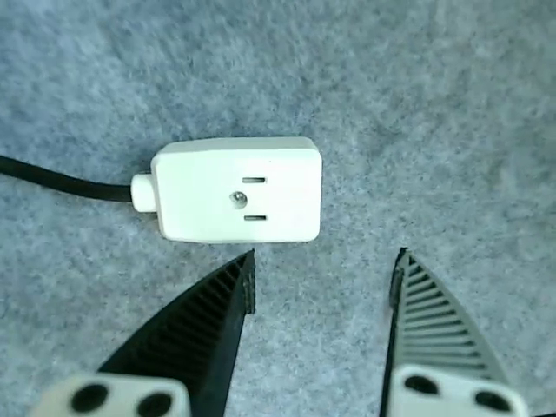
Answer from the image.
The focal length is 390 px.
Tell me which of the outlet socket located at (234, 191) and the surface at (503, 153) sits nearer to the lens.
Going with the outlet socket located at (234, 191).

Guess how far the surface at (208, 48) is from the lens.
Close to 11.9 cm.

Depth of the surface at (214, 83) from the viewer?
Its depth is about 12.3 cm.

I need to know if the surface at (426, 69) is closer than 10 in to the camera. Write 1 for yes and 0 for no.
1

